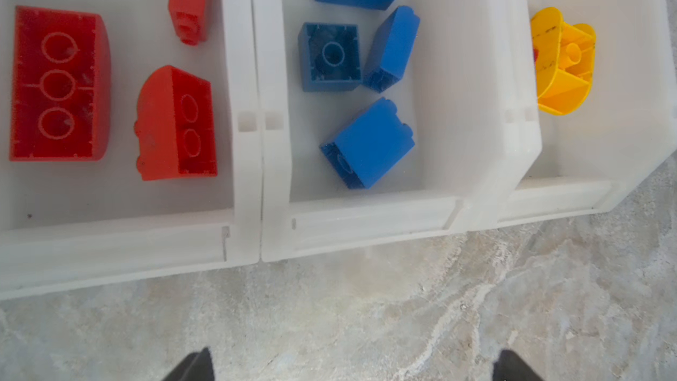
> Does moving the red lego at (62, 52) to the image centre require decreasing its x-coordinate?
No
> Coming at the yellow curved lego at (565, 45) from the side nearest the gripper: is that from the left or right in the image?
Left
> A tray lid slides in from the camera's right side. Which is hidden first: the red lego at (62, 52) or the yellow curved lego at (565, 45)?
The yellow curved lego
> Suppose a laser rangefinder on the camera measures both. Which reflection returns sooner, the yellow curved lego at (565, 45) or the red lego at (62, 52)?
The red lego
